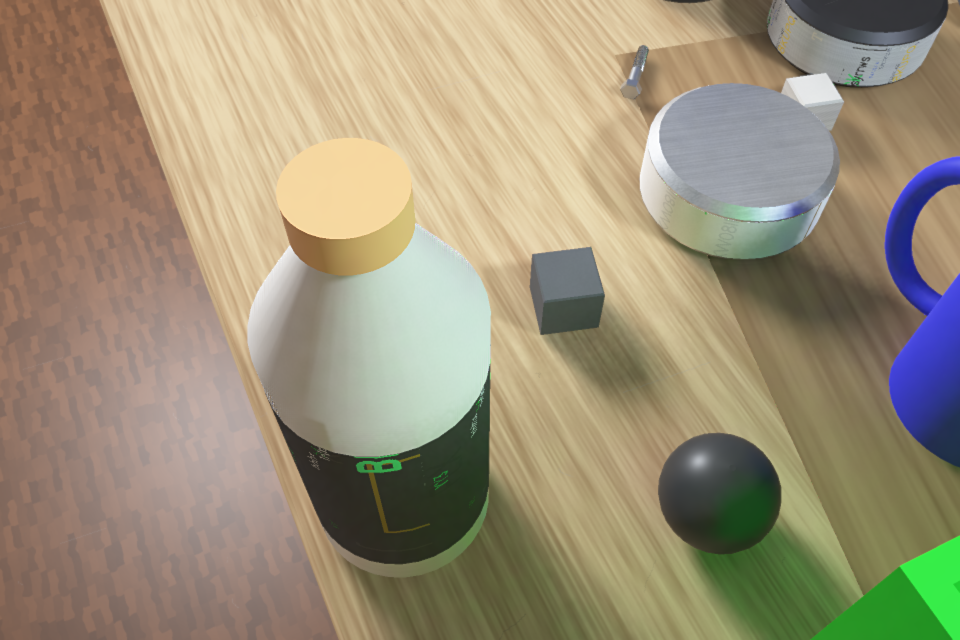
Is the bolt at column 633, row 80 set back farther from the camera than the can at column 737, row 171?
yep

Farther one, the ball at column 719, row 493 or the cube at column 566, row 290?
the cube

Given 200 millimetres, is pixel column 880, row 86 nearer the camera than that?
nope

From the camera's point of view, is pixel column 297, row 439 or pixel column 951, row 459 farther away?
pixel column 951, row 459

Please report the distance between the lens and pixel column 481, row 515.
approx. 324 millimetres

